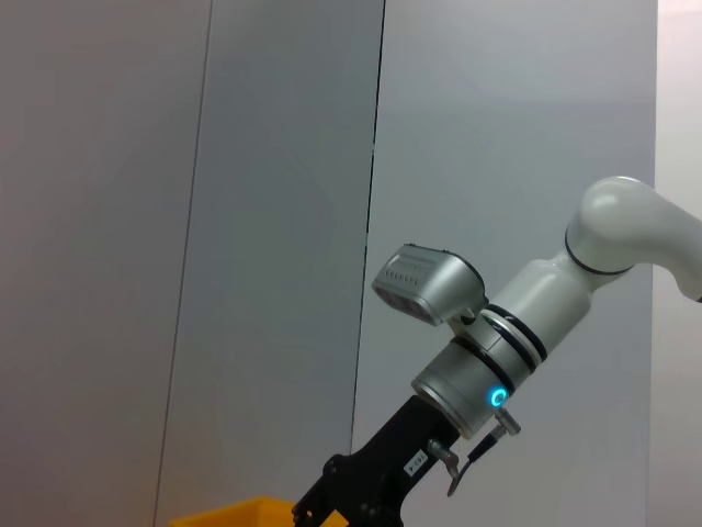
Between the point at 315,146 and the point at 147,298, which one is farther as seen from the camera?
the point at 315,146

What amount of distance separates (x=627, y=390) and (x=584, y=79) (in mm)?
422

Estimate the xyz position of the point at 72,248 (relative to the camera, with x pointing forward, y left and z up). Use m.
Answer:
(0.544, 0.219, 0.014)

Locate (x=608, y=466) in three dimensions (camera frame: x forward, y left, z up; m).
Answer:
(0.847, -0.332, -0.251)

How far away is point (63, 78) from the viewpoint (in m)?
0.54

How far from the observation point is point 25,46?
0.51 meters

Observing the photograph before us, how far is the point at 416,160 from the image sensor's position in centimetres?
101.2

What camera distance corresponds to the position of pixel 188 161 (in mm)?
665

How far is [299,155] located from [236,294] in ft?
0.71

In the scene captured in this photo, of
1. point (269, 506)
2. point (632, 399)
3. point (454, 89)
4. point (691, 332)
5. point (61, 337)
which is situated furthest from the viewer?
point (691, 332)

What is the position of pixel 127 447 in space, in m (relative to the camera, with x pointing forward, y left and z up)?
(0.601, 0.192, -0.161)

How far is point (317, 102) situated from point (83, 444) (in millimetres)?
525

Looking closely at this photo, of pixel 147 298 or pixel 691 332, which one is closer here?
pixel 147 298

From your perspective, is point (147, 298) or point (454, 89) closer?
point (147, 298)

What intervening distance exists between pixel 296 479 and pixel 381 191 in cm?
44.0

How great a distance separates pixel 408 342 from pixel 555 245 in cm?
24.6

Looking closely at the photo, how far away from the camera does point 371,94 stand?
1.03 metres

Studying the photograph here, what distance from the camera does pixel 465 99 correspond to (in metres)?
1.00

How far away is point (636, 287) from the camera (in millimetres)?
866

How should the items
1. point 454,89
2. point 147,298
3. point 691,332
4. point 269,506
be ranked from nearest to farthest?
point 147,298 < point 269,506 < point 454,89 < point 691,332

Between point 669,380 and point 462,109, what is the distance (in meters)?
1.46

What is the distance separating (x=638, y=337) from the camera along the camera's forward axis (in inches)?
33.75

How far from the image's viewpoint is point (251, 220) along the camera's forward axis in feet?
2.49
